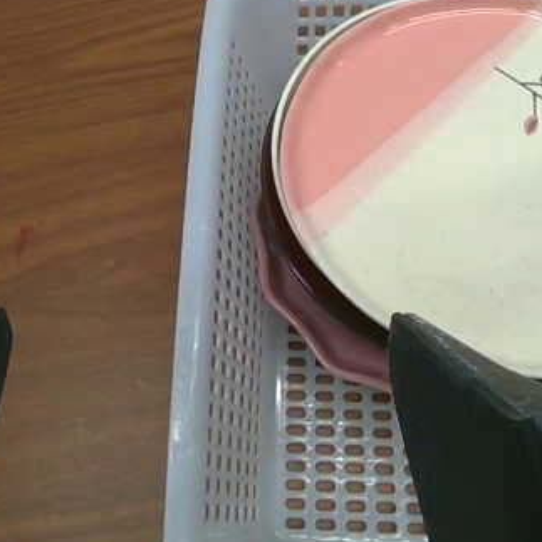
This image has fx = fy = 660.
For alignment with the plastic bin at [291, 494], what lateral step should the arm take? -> From here, 4.0 cm right.
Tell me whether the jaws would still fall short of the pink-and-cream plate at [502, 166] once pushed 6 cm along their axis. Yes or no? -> yes
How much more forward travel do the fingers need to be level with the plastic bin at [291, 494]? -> 4.2 cm.
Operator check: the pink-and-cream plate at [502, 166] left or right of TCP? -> Going by the photo, right.
